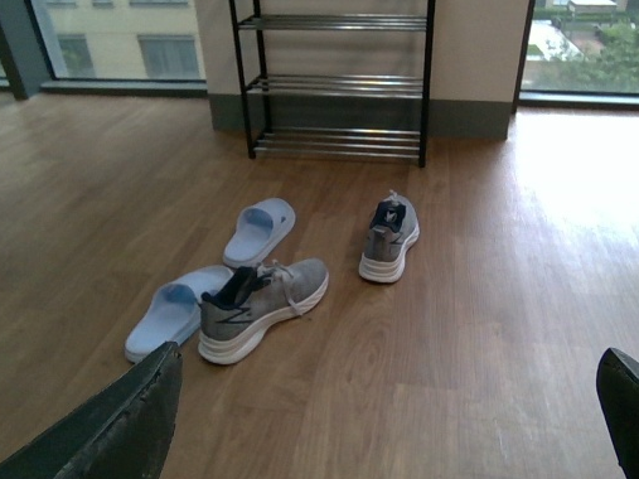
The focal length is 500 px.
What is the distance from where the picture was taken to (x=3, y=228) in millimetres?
1215

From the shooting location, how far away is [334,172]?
1.422 metres

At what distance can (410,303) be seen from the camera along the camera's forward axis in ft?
2.978

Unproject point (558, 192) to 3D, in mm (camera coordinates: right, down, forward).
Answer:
(618, -122, 1260)

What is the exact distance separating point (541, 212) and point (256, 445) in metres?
0.865

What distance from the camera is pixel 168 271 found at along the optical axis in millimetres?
1037

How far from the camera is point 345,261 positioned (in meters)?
1.035

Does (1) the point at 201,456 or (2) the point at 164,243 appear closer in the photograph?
(1) the point at 201,456

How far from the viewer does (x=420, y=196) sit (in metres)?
1.269

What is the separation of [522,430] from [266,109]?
1.284m

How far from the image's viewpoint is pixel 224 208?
1.265 m

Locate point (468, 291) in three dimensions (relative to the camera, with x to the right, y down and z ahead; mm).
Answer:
(279, 98, 925)

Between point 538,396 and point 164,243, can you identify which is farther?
point 164,243

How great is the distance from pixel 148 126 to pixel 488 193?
1191 millimetres

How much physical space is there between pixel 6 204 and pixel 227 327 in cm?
86.8

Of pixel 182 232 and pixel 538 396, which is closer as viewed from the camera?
pixel 538 396

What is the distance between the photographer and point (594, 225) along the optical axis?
3.661ft

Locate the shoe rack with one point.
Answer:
[334,52]
